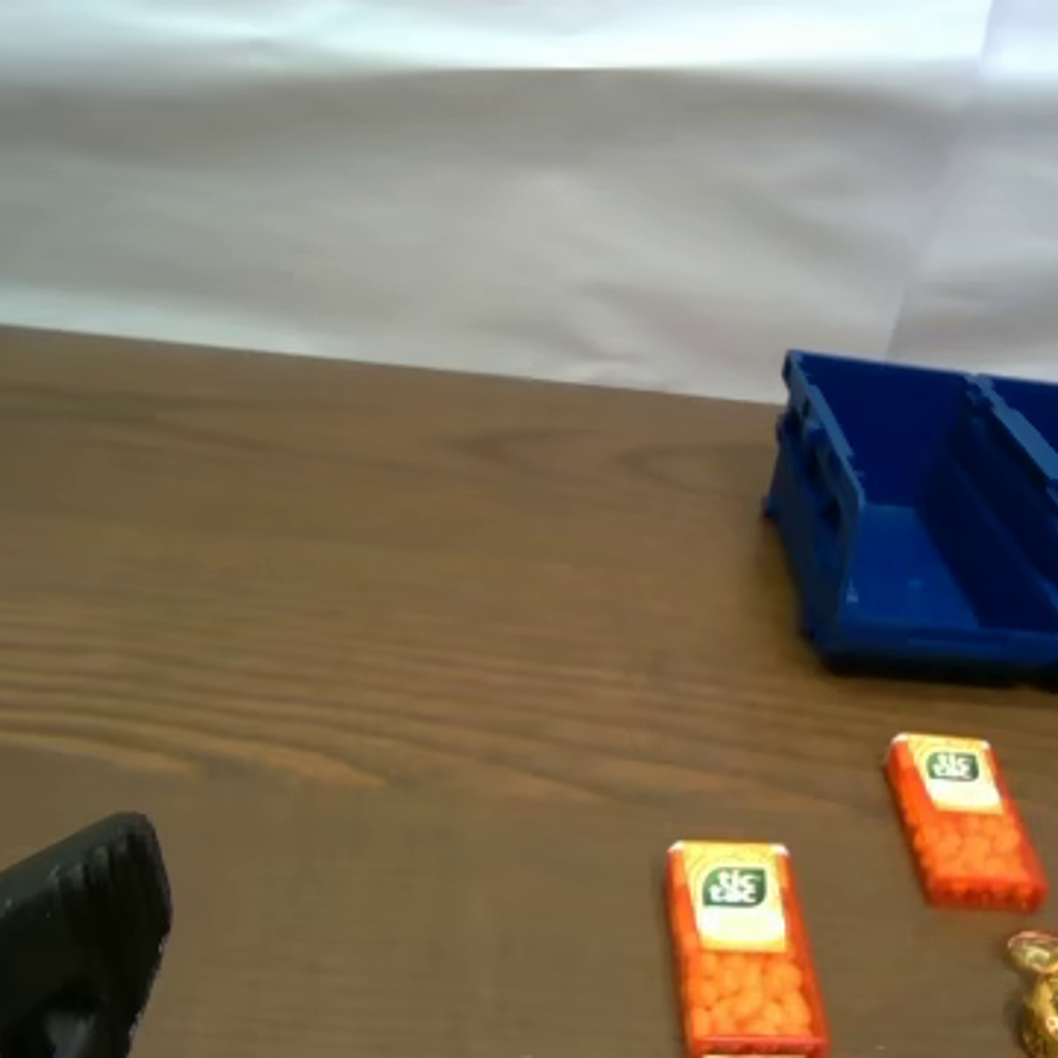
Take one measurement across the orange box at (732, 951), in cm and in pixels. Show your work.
Physical size ≈ 3.8 cm
Opposite edges: (678, 958), (806, 942)
Size in pixels = √((806 − 678)² + (958 − 942)²) = 129 px
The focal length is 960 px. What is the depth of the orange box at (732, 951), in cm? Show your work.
Depth = focal length × physical size ÷ size in pixels = 960 × 3.8 ÷ 129 = 28.3 cm
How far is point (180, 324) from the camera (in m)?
0.600
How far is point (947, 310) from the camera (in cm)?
58.8
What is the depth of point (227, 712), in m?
0.338
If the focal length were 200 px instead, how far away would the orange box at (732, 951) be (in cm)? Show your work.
Depth = focal length × physical size ÷ size in pixels = 200 × 3.8 ÷ 129 = 5.9 cm
